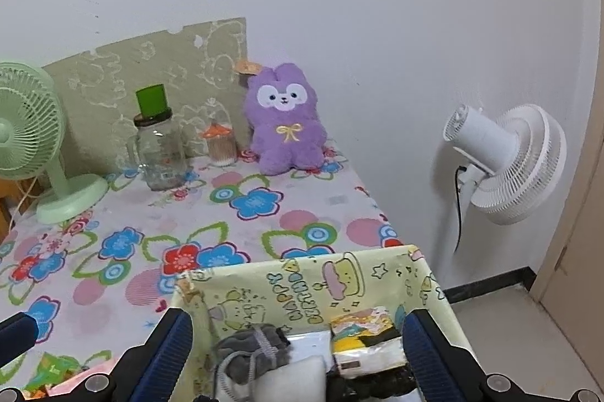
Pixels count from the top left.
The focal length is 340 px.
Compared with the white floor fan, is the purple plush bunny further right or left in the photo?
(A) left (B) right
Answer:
A
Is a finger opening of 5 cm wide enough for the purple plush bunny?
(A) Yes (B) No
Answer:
B
